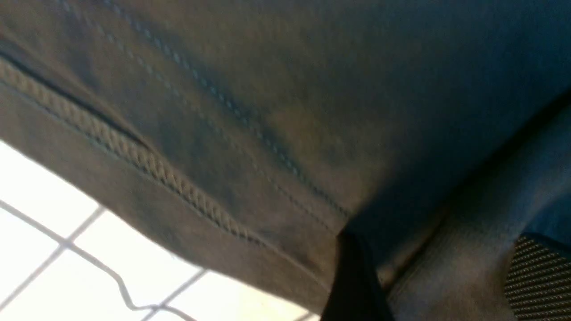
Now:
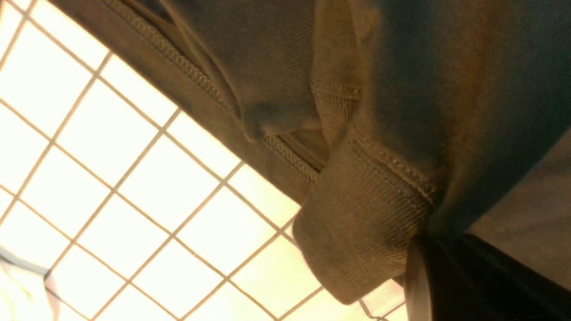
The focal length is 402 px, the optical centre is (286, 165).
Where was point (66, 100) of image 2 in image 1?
out of view
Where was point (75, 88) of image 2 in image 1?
out of view
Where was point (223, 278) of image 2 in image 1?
out of view
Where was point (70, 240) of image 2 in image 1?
out of view
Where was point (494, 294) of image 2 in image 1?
on the gripper
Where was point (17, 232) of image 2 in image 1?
out of view
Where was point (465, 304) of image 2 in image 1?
on the gripper
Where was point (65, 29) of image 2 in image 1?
out of view
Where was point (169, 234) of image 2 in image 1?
out of view
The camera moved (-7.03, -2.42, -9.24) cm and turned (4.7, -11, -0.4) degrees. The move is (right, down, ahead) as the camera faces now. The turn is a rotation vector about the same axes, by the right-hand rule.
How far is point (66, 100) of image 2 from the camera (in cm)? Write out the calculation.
In image 1: out of view, so can't triangulate
Estimated depth ≈ 19.6 cm
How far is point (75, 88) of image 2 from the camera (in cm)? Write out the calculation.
In image 1: out of view, so can't triangulate
Estimated depth ≈ 19.3 cm
